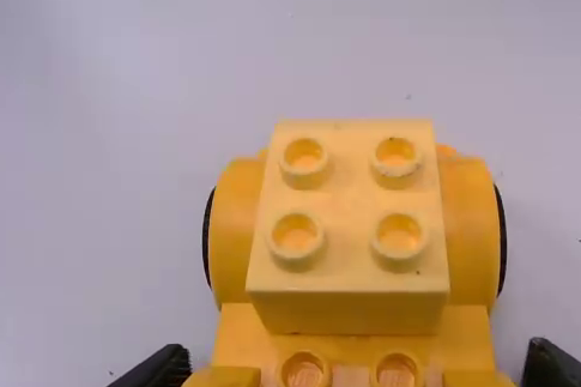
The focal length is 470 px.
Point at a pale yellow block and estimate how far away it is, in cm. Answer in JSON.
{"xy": [344, 291], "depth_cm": 7.2}
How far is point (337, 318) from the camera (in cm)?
7.9
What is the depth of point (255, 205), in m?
0.09
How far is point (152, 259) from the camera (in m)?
0.12
